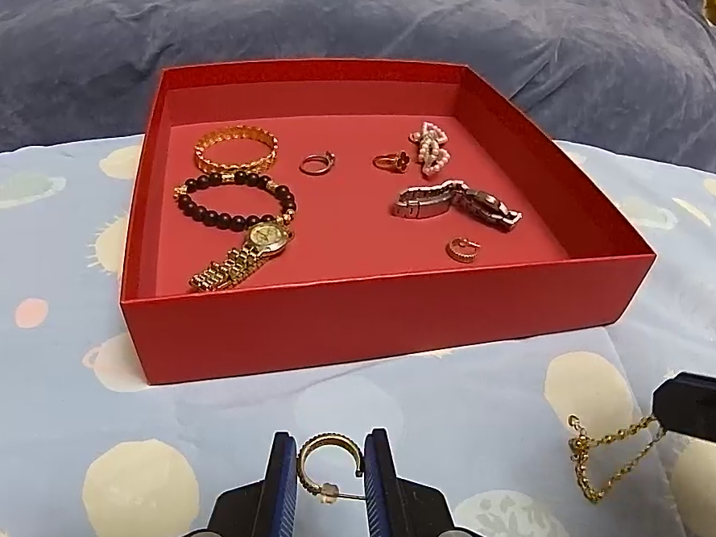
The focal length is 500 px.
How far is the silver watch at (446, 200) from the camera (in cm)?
30.3
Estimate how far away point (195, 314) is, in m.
0.17
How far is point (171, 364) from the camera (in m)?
0.19
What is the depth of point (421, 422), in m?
0.20
